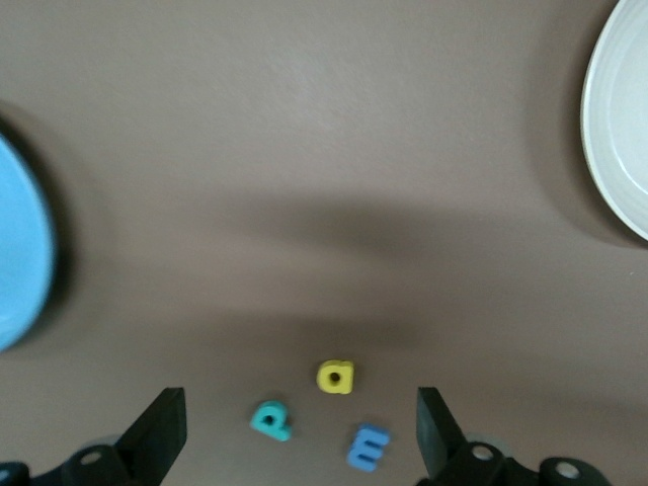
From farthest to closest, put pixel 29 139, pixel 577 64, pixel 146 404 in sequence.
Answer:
pixel 146 404 > pixel 29 139 > pixel 577 64

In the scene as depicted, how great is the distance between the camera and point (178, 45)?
0.252 meters

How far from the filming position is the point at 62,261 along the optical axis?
0.943ft

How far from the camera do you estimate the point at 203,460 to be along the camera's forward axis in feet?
1.061

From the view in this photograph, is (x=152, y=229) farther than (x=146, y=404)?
No

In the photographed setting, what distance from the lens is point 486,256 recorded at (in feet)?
0.906

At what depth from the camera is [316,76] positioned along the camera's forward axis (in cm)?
25.3

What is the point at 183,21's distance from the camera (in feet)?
0.815

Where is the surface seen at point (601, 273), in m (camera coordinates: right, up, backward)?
(0.196, -0.019, -0.277)

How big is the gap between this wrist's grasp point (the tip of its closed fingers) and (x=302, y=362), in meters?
0.139

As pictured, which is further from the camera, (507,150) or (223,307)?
(223,307)

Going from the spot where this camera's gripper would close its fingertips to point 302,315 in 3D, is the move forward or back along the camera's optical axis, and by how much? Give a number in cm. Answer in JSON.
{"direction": "forward", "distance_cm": 12.7}

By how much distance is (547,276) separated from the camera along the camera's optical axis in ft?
0.913

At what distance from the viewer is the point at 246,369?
0.303 metres

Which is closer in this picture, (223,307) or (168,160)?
(168,160)

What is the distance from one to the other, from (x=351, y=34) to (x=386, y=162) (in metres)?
0.083

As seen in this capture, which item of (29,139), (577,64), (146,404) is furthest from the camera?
(146,404)

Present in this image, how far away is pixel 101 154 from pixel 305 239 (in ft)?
0.500

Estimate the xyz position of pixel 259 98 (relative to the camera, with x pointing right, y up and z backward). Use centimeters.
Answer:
(-4.4, 9.8, -25.7)

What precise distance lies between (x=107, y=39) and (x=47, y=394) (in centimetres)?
27.4

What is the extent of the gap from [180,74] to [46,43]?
89mm

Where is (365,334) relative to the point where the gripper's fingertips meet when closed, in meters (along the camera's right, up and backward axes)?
(0.039, -0.003, -0.129)

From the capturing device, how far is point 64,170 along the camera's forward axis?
0.272m

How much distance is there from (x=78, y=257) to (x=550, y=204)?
338mm

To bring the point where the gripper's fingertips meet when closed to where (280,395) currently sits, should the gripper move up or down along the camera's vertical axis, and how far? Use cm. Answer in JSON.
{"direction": "down", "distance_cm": 5.4}

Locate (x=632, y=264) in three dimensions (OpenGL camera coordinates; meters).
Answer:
(0.216, -0.012, -0.275)

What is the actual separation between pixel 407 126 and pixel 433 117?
0.70 inches
